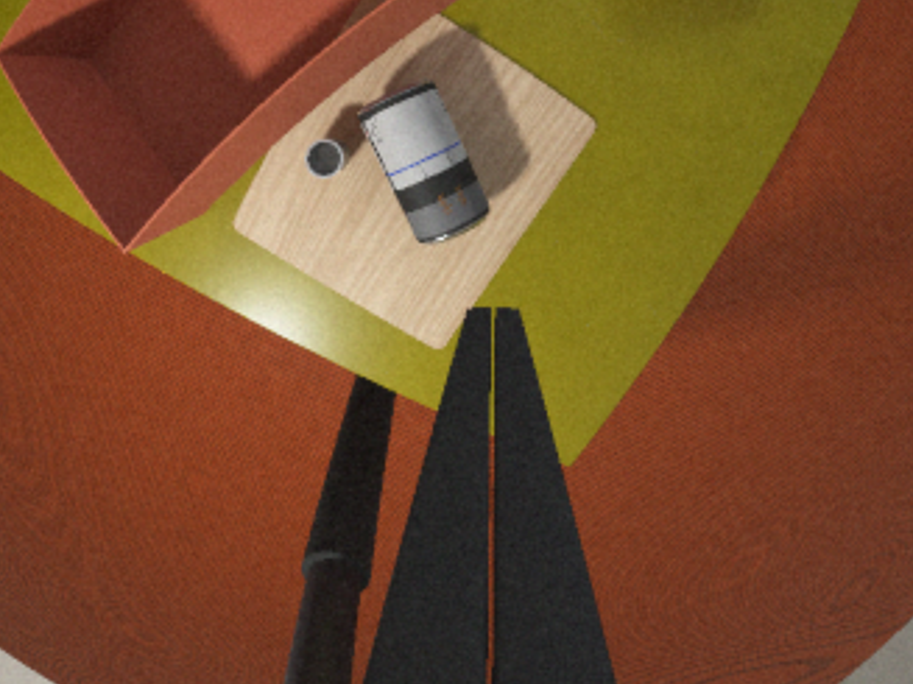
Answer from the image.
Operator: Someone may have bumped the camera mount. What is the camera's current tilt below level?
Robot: 65°
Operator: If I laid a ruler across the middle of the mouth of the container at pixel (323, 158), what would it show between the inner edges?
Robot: 2.8 cm
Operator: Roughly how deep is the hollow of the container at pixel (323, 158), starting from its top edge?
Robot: 3.2 cm
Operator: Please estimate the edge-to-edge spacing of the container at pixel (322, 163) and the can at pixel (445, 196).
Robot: 2.4 cm
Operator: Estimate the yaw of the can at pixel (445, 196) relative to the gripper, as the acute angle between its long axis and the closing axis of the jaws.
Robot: 66°
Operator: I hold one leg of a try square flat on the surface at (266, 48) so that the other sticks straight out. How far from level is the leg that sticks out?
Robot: 90°
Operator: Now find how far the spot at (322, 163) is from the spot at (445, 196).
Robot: 12.7 cm
